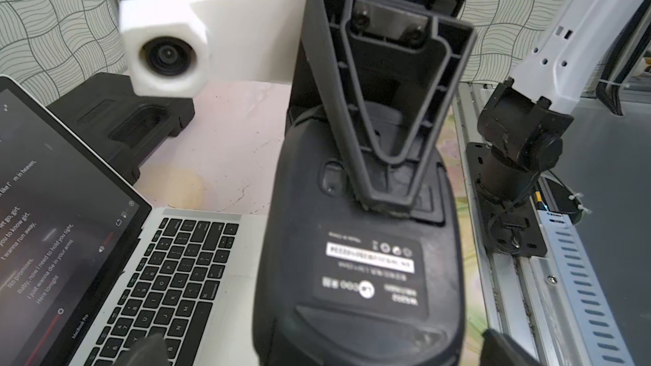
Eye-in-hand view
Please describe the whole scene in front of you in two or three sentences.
A black device with printed labels and a ribbed black bracket fills the middle of the view, with an open silver laptop showing lines of text on its dark screen to the left. A white part with a camera lens is at the top left, and a white and black mechanical arm stands on metal rails to the right. A wall with a wavy line pattern is in the background.

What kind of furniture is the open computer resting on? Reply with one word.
Table

Specify the displacement of the fingertips to the point at <361, 323>, resolved along the gripper's left-right, up-down and forward-back axes. Report lengths in inches. Round it.
I'd say 0 inches right, 1 inch up and 0 inches back.

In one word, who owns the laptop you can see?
Unknown

